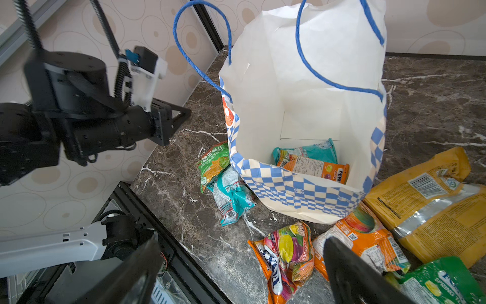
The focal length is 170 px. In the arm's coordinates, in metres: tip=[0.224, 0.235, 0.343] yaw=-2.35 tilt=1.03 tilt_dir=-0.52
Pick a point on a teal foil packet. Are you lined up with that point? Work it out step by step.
Teal foil packet: at (312, 150)
Where the gripper would land if lowered straight down: (299, 252)
Error right in the picture ≈ 0.059 m
Error up in the picture ≈ 0.209 m
Picture right, in the arm's axes = (cos(yaw), sin(yaw)) = (cos(-2.35), sin(-2.35)) = (-0.703, -0.711)
Picture up, in the arm's axes = (-sin(yaw), cos(yaw)) = (0.711, -0.703)
Move = error right * picture right + error up * picture up = 0.059 * (-0.703, -0.711) + 0.209 * (0.711, -0.703) = (0.107, -0.189) m
New position = tip + move = (0.224, 0.235) + (0.107, -0.189) = (0.331, 0.046) m
Distance to move = sqrt(0.107^2 + (-0.189)^2) = 0.217 m
Lined up (within 0.02 m)? 0.217 >= 0.02, so no
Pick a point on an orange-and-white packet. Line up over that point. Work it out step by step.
Orange-and-white packet: at (365, 233)
Where the gripper would land if lowered straight down: (299, 252)
Error right in the picture ≈ 0.114 m
Error up in the picture ≈ 0.027 m
Picture right, in the arm's axes = (cos(yaw), sin(yaw)) = (cos(-2.35), sin(-2.35)) = (-0.703, -0.711)
Picture up, in the arm's axes = (-sin(yaw), cos(yaw)) = (0.711, -0.703)
Move = error right * picture right + error up * picture up = 0.114 * (-0.703, -0.711) + 0.027 * (0.711, -0.703) = (-0.061, -0.100) m
New position = tip + move = (0.224, 0.235) + (-0.061, -0.100) = (0.163, 0.135) m
Distance to move = sqrt((-0.061)^2 + (-0.100)^2) = 0.117 m
Lined up to begin with (within 0.02 m)? 0.117 >= 0.02, so no
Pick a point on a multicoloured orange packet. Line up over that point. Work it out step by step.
Multicoloured orange packet: at (284, 252)
Where the gripper would land if lowered straight down: (299, 252)
Error right in the picture ≈ -0.028 m
Error up in the picture ≈ -0.001 m
Picture right, in the arm's axes = (cos(yaw), sin(yaw)) = (cos(-2.35), sin(-2.35)) = (-0.703, -0.711)
Picture up, in the arm's axes = (-sin(yaw), cos(yaw)) = (0.711, -0.703)
Move = error right * picture right + error up * picture up = -0.028 * (-0.703, -0.711) + (-0.001) * (0.711, -0.703) = (0.019, 0.021) m
New position = tip + move = (0.224, 0.235) + (0.019, 0.021) = (0.243, 0.256) m
Distance to move = sqrt(0.019^2 + 0.021^2) = 0.028 m
Lined up to begin with (within 0.02 m)? 0.028 >= 0.02, so no
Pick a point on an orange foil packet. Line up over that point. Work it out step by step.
Orange foil packet: at (316, 169)
Where the gripper would land if lowered straight down: (299, 252)
Error right in the picture ≈ 0.057 m
Error up in the picture ≈ 0.149 m
Picture right, in the arm's axes = (cos(yaw), sin(yaw)) = (cos(-2.35), sin(-2.35)) = (-0.703, -0.711)
Picture up, in the arm's axes = (-sin(yaw), cos(yaw)) = (0.711, -0.703)
Move = error right * picture right + error up * picture up = 0.057 * (-0.703, -0.711) + 0.149 * (0.711, -0.703) = (0.066, -0.145) m
New position = tip + move = (0.224, 0.235) + (0.066, -0.145) = (0.290, 0.090) m
Distance to move = sqrt(0.066^2 + (-0.145)^2) = 0.159 m
Lined up to begin with (within 0.02 m)? 0.159 >= 0.02, so no
